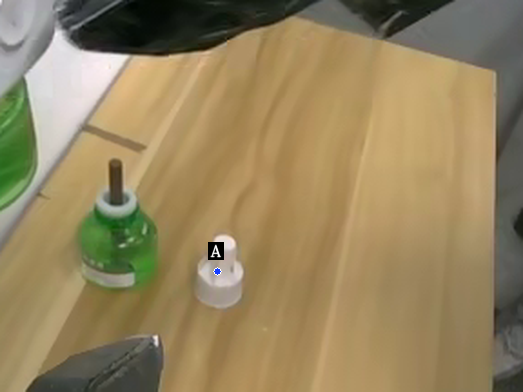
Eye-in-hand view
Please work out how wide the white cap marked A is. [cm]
2.5cm
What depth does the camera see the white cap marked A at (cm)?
39.0cm
